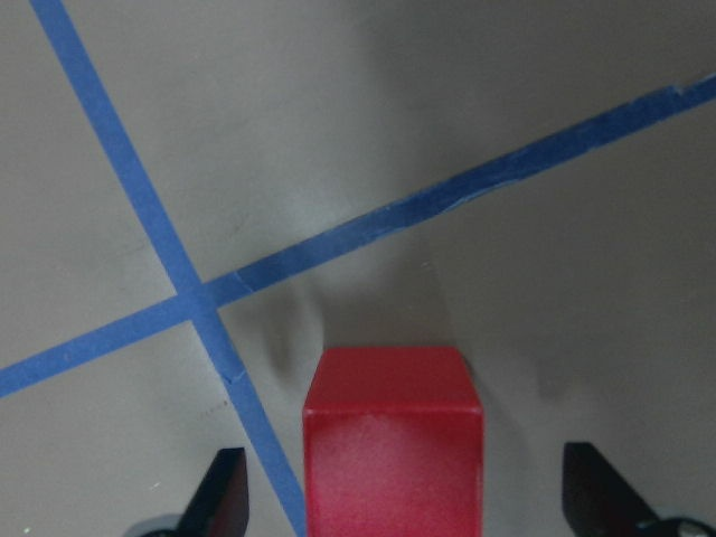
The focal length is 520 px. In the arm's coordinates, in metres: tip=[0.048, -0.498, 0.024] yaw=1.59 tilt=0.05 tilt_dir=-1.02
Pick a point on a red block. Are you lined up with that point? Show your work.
Red block: pixel (394, 413)
Where the gripper would land: (401, 456)
Offset right in the picture ~ -0.002 m
Offset up in the picture ~ 0.021 m
Picture right, in the arm's axes = (cos(yaw), sin(yaw)) = (cos(1.59), sin(1.59)) = (-0.019, 1.000)
Picture up, in the arm's axes = (-sin(yaw), cos(yaw)) = (-1.000, -0.019)
Move = offset right * picture right + offset up * picture up = -0.002 * (-0.019, 1.000) + 0.021 * (-1.000, -0.019) = (-0.021, -0.002) m
New position = tip + move = (0.048, -0.498) + (-0.021, -0.002) = (0.027, -0.500) m
Distance to move = sqrt((-0.021)**2 + (-0.002)**2) = 0.021 m
Lined up (within 0.02 m)? 0.021 >= 0.02, so no
